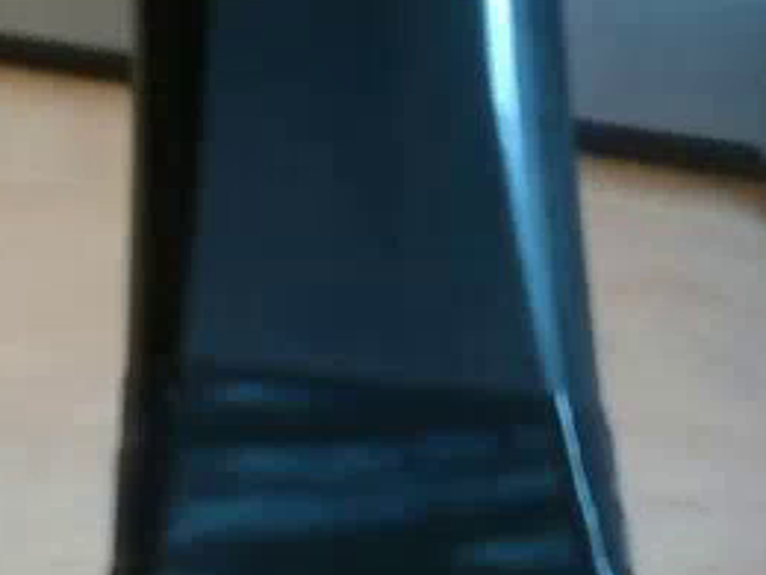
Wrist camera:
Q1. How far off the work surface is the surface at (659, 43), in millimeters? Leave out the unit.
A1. 44

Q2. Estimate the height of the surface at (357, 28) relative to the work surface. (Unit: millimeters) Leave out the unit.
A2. 174

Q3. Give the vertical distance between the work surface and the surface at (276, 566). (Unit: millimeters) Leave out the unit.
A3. 172

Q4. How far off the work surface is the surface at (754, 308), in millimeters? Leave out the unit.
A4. 0

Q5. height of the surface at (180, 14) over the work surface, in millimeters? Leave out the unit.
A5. 173

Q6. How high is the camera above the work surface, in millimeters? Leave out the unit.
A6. 249

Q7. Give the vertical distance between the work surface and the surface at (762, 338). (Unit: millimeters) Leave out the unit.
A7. 0

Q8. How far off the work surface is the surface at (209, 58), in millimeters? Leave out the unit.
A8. 174

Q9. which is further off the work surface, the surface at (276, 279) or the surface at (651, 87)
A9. surface at (276, 279)

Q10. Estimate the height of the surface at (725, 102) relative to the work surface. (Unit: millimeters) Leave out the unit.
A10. 36

